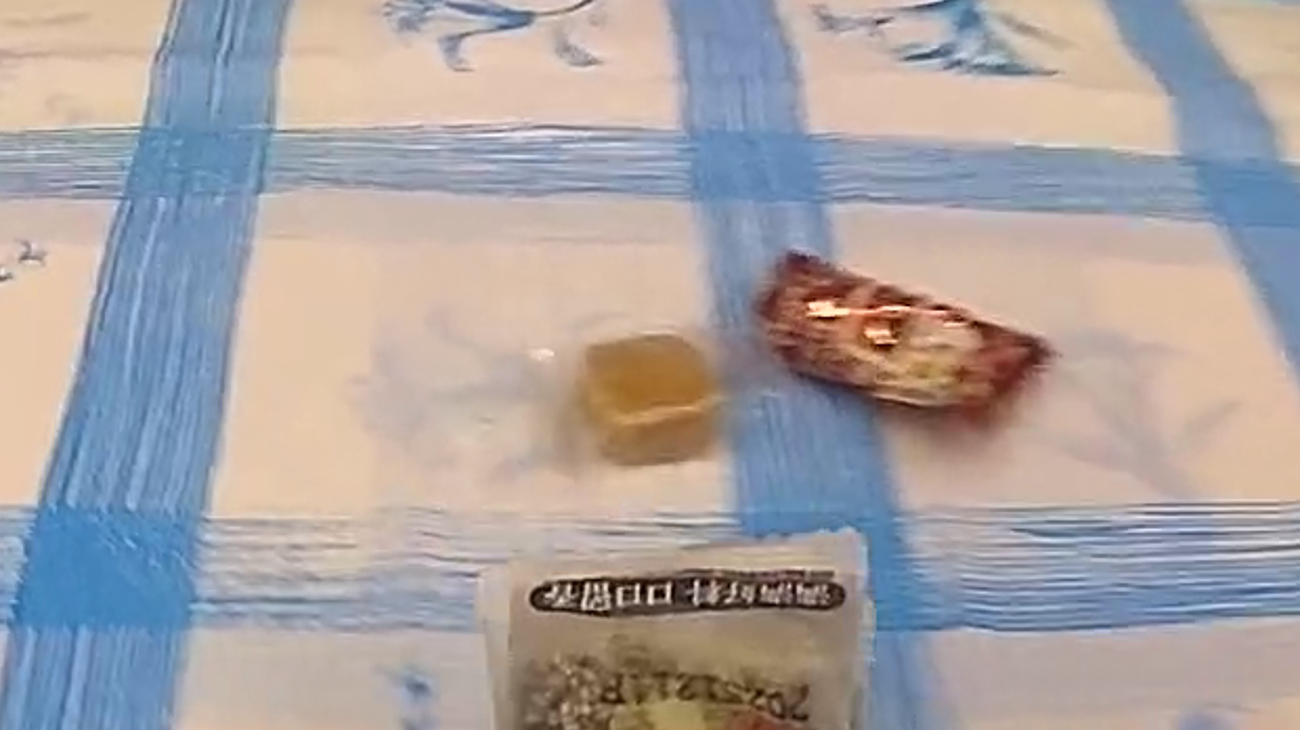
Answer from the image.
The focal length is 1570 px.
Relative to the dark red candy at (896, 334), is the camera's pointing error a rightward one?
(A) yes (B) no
B
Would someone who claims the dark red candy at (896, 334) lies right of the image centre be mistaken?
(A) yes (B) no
B
